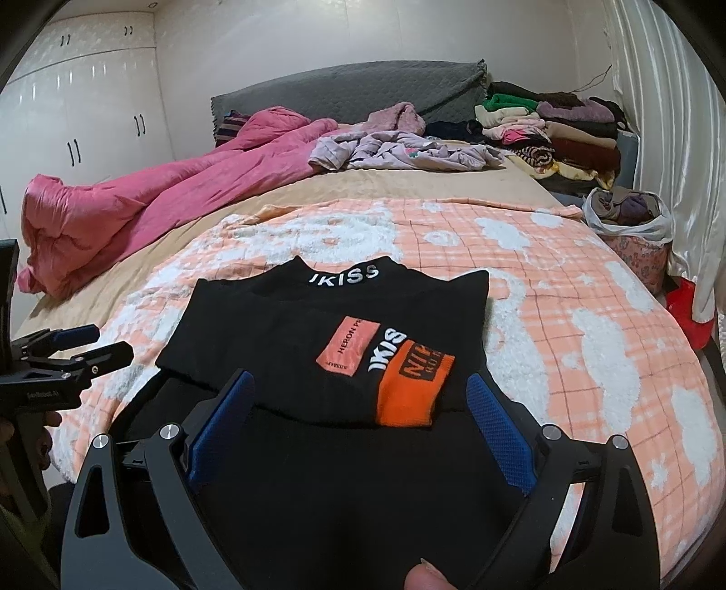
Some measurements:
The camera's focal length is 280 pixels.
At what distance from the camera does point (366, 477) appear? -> Roughly 6.7 inches from the viewpoint.
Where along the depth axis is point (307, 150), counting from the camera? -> Roughly 37.6 inches.
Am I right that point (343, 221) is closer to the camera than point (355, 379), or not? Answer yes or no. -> no
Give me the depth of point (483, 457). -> It's about 6.5 inches away.
